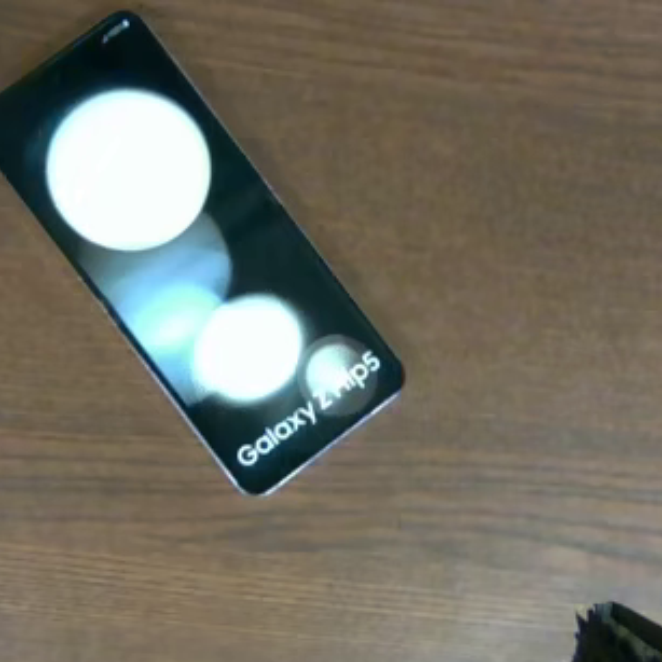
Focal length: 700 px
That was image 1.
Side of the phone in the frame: left.
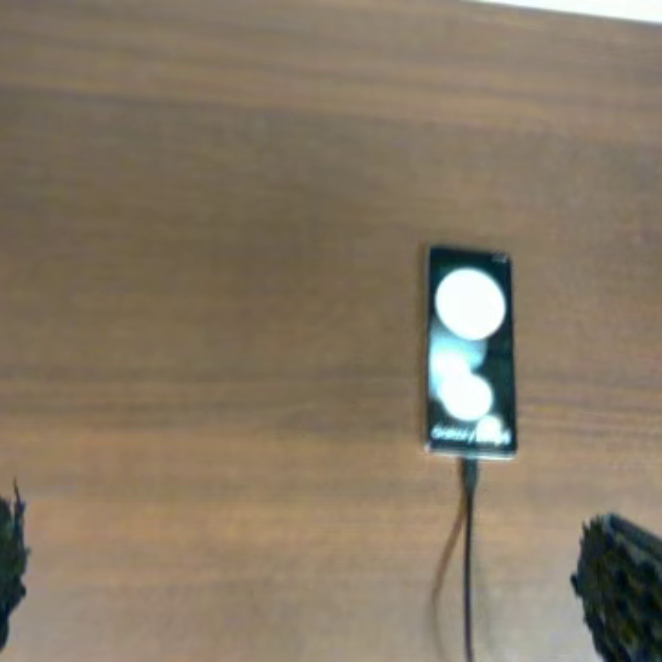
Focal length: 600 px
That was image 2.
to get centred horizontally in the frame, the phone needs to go left.
